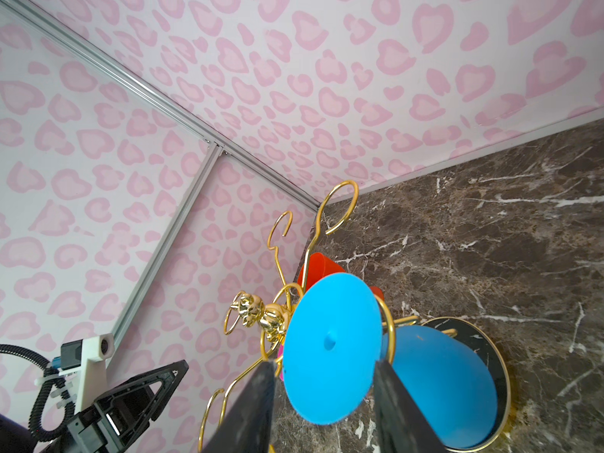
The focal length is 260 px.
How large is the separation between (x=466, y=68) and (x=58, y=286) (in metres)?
0.94

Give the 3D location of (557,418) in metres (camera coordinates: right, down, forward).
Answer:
(0.275, 0.193, 0.252)

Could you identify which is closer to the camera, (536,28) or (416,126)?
(536,28)

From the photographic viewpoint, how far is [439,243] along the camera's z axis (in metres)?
0.46

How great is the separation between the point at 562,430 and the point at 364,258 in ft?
1.34

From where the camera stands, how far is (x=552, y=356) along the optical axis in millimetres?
274

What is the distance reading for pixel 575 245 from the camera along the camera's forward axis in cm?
29.8

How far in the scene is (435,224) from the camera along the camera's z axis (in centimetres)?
48.8

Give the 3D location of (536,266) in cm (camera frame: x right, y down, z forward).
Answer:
(31.9, 5.0, 32.3)

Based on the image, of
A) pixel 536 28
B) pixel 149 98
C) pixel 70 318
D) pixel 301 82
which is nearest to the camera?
pixel 536 28

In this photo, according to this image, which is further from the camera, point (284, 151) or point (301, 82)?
point (284, 151)

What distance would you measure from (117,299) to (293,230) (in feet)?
1.78

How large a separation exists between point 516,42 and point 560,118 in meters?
0.15

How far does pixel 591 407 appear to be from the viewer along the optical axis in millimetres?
236

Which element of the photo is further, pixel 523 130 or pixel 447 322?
pixel 523 130

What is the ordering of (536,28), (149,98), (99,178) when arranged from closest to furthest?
(536,28) < (99,178) < (149,98)

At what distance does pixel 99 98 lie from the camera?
0.72m

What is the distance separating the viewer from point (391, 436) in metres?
0.07

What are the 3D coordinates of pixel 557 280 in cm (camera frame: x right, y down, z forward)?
(32.3, 6.4, 29.9)

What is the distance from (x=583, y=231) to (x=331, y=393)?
1.285 ft

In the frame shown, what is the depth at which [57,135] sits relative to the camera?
0.68 metres

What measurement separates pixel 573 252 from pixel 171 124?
0.94 m

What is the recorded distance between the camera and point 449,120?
0.48 metres
